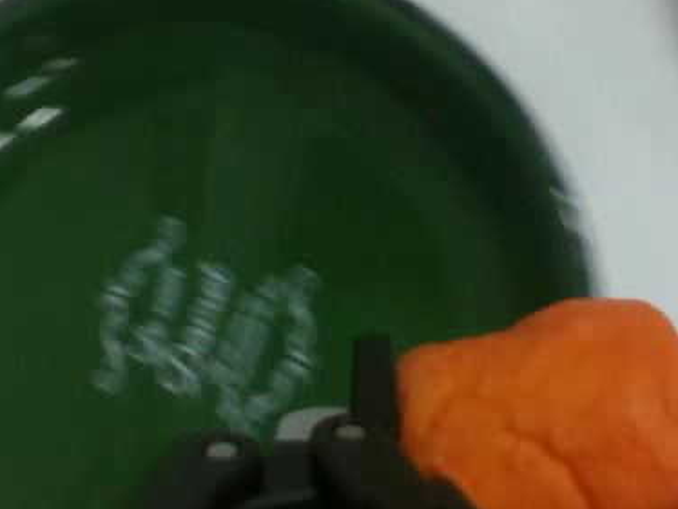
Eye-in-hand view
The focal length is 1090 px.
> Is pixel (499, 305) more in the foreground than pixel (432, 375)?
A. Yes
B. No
B
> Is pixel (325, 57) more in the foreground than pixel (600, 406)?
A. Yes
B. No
B
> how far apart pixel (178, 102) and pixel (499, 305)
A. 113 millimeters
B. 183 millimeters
A
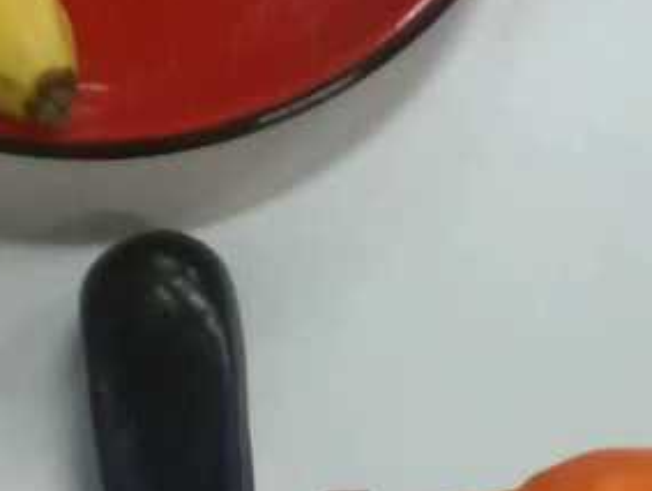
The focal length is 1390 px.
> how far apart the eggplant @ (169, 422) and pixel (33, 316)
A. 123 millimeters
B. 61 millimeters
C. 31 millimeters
B
